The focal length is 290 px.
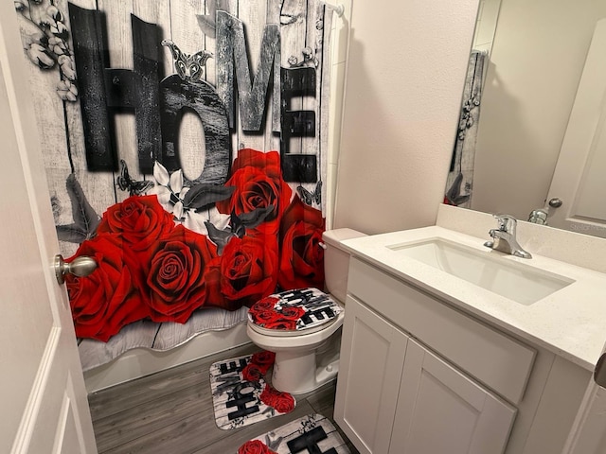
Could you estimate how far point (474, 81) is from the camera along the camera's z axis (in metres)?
1.12

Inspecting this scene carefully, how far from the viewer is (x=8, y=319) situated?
0.34m

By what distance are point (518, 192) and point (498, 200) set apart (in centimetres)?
7

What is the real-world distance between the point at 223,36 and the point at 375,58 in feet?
2.32

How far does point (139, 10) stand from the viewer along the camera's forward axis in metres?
1.11

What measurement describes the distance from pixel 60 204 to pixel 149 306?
1.87ft

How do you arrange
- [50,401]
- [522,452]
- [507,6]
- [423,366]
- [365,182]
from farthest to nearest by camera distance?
[365,182] > [507,6] > [423,366] > [522,452] > [50,401]

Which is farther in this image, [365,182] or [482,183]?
[365,182]

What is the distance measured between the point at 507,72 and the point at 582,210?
53cm

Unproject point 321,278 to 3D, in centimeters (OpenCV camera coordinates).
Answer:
(11, 32, 182)

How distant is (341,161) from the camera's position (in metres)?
1.70

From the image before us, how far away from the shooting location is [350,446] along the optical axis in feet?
3.98

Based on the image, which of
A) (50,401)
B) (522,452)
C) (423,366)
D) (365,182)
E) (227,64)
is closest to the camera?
(50,401)

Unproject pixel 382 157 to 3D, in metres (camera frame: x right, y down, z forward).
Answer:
(0.39, -0.34, 1.44)

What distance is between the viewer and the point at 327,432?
1264 millimetres

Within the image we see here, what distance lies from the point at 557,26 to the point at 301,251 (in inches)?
54.5

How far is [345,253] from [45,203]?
117 centimetres

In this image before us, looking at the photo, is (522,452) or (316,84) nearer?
(522,452)

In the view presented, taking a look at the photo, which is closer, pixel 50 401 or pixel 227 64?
pixel 50 401

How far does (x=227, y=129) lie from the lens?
137 centimetres

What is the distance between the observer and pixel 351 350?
1073mm

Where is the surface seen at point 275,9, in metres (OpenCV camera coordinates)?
(-0.13, -1.01, 1.36)

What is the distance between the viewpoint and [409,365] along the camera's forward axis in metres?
0.84
